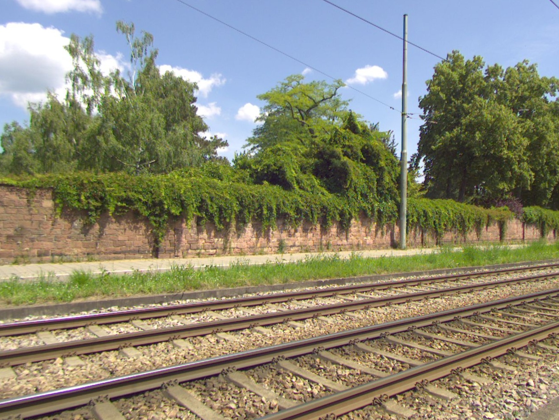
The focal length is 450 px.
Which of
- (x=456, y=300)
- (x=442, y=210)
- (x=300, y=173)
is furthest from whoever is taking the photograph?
(x=442, y=210)

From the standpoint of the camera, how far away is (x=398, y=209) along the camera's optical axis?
22.6 metres

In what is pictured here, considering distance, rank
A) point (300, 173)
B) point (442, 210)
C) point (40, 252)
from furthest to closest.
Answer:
point (442, 210) > point (300, 173) > point (40, 252)

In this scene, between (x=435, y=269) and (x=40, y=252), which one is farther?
(x=435, y=269)

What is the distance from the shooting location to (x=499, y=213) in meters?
30.7

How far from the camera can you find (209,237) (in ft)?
51.4

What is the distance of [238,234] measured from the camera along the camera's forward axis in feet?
54.0

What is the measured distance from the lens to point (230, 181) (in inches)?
656

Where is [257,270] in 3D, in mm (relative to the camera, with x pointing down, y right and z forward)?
(1396, -531, 10629)

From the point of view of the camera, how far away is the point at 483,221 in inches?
1138

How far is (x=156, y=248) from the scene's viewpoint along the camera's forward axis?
14438 millimetres

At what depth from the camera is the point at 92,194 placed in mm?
13129

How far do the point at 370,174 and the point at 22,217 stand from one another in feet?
47.0

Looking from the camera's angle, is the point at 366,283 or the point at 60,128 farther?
the point at 60,128

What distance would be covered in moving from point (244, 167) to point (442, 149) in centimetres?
2875

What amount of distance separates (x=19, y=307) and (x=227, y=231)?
945 cm

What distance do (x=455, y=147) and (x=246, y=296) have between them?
101 ft

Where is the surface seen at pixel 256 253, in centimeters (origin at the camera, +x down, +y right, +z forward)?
(158, -86, 1689)

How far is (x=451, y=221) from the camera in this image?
26.0m

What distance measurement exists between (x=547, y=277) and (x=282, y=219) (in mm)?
9461

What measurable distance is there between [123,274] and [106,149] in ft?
62.5

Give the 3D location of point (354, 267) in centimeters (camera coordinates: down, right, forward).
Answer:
(150, 206, 1197)

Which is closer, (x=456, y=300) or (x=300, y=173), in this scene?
(x=456, y=300)
